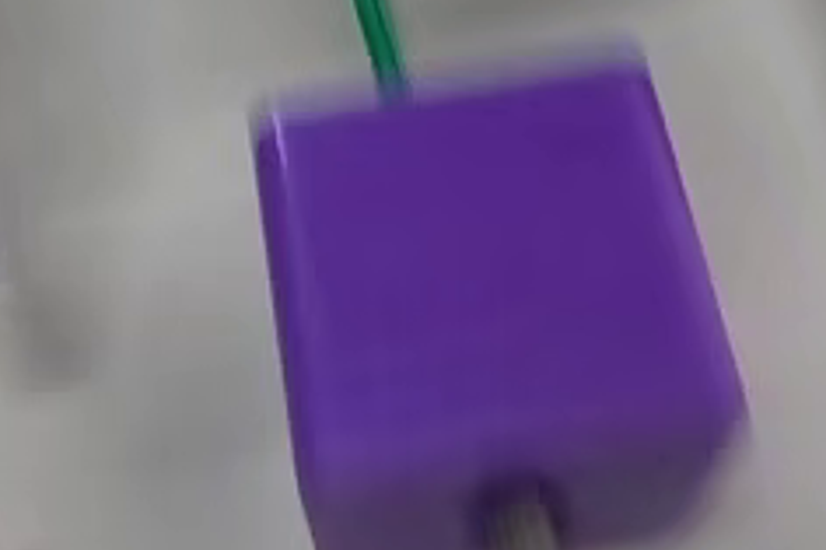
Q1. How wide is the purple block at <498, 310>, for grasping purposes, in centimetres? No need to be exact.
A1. 3 centimetres

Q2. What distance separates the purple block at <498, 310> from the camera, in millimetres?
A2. 93 millimetres

